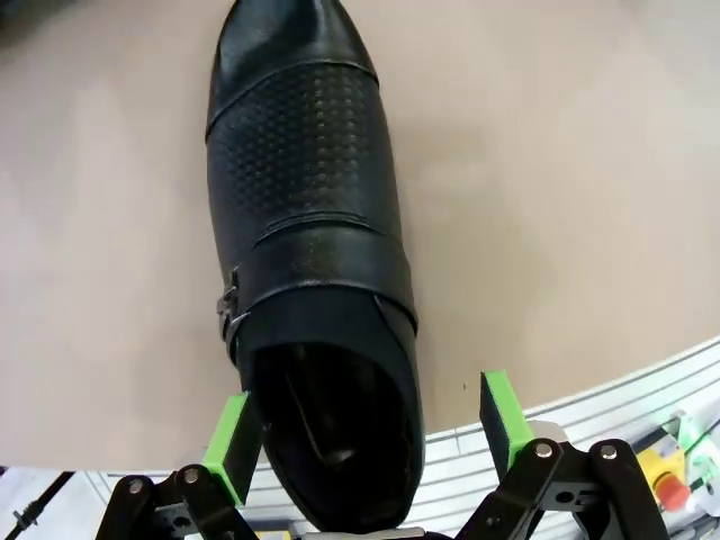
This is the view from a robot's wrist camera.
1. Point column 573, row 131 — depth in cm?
20.0 centimetres.
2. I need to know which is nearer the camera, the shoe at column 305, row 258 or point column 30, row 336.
The shoe at column 305, row 258.
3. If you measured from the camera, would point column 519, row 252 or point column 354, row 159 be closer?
Point column 354, row 159.
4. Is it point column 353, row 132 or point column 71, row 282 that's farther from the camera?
Point column 71, row 282.
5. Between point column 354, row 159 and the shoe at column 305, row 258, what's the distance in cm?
4.5 centimetres.
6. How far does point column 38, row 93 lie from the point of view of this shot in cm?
19.3 centimetres.
